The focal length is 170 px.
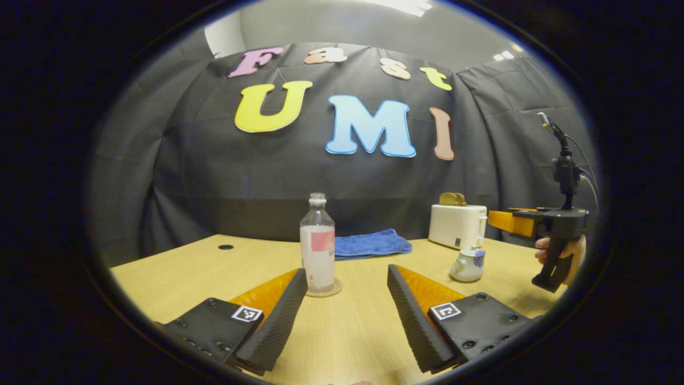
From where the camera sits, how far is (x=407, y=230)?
66.5 centimetres

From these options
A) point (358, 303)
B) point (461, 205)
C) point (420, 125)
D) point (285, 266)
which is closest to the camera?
point (358, 303)

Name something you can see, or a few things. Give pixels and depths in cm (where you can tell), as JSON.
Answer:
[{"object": "coaster", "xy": [324, 290], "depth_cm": 26.7}, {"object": "table", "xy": [176, 273]}]

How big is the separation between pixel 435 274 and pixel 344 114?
69.9cm

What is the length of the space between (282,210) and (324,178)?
0.683ft

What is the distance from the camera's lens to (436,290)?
0.081 metres

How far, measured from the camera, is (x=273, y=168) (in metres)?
0.603

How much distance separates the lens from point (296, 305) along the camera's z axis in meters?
0.094

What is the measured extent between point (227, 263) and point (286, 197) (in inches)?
13.42

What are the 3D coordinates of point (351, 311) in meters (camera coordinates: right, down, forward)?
(0.015, 0.211, 0.213)

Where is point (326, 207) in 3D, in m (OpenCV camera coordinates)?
(-0.058, 0.053, 0.620)

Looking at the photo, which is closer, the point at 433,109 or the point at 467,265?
the point at 467,265

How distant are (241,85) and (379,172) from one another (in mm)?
855

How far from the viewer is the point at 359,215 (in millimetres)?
638

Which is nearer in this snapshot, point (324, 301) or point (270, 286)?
point (270, 286)

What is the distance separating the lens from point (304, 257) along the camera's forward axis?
0.905 feet

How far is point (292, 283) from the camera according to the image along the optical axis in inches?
4.02

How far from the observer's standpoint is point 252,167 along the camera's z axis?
23.28 inches
